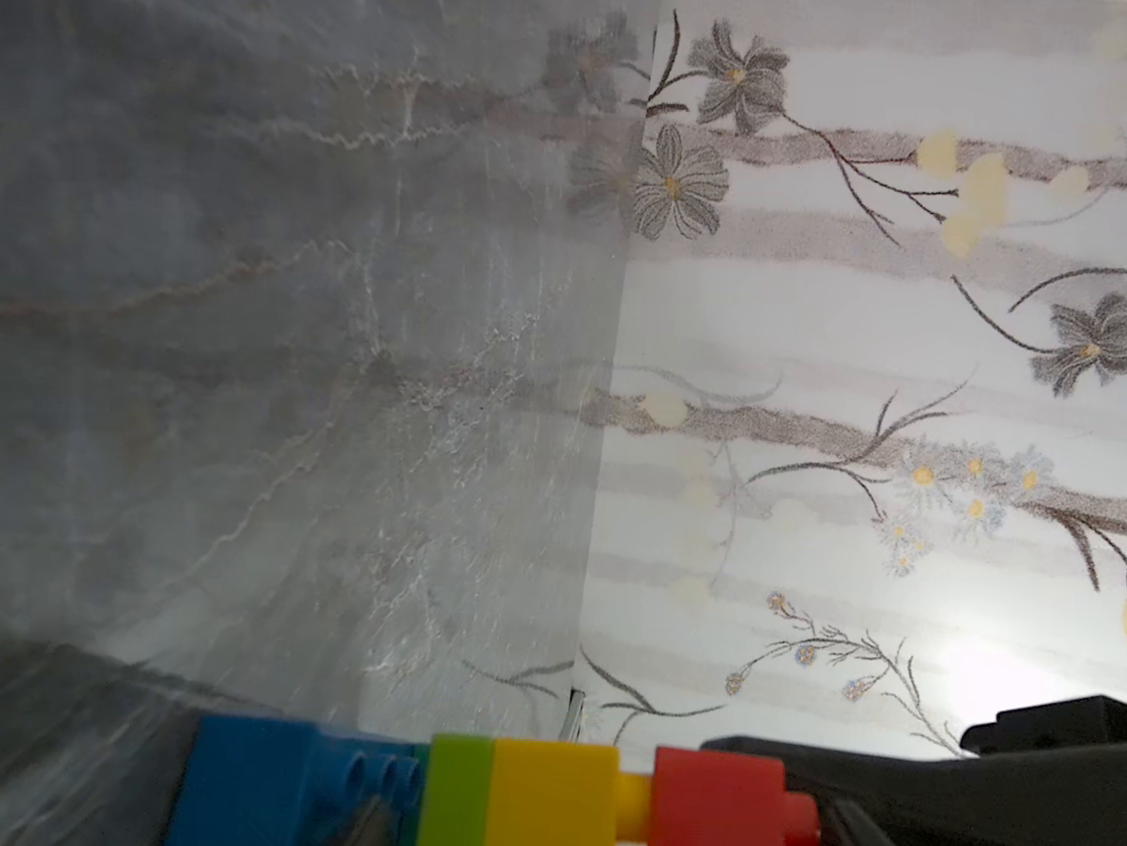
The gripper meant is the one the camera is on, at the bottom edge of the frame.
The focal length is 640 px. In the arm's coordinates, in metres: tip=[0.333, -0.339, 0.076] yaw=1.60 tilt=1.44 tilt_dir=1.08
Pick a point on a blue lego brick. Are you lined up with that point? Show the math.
Blue lego brick: pixel (278, 779)
Spot straight below the gripper: (556, 828)
Offset right in the picture ≈ 0.000 m
Offset up in the picture ≈ 0.003 m
Picture right, in the arm's axes = (cos(yaw), sin(yaw)) = (cos(1.60), sin(1.60)) = (-0.029, 1.000)
Picture up, in the arm's axes = (-sin(yaw), cos(yaw)) = (-1.000, -0.029)
Move = offset right × picture right + offset up × picture up = 0.000 × (-0.029, 1.000) + 0.003 × (-1.000, -0.029) = (-0.003, 0.000) m
Target = tip + move = (0.333, -0.339) + (-0.003, 0.000) = (0.330, -0.339) m
Length of the move = √((-0.003)² + 0.000²) = 0.003 m
Lined up (within 0.02 m)? 0.003 < 0.02, so yes
